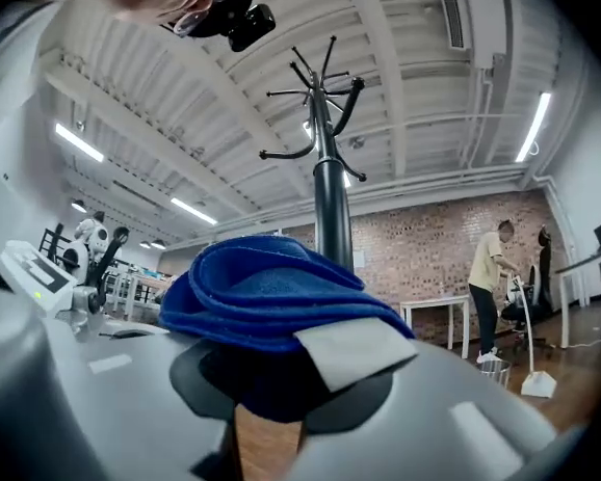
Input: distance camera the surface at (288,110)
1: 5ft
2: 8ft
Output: 1
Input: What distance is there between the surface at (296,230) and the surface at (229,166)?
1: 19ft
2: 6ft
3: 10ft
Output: 2
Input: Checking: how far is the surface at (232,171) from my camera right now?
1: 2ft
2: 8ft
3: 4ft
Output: 2
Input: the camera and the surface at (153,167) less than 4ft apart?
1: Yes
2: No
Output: 2
